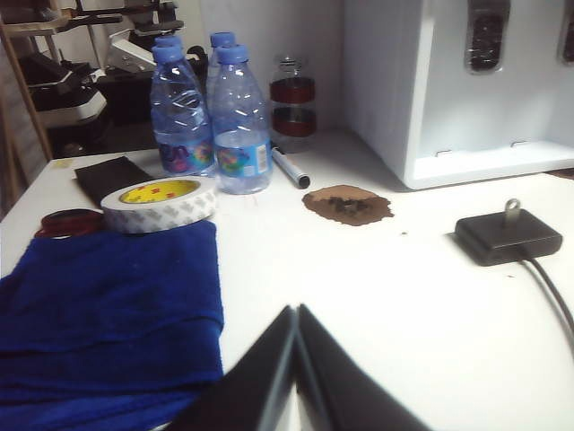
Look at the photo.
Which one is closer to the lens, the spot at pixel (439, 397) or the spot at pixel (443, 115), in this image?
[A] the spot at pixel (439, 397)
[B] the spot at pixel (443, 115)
[A]
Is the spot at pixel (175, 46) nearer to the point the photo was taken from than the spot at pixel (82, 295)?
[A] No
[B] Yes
[A]
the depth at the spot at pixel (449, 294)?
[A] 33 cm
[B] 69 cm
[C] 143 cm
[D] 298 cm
[A]
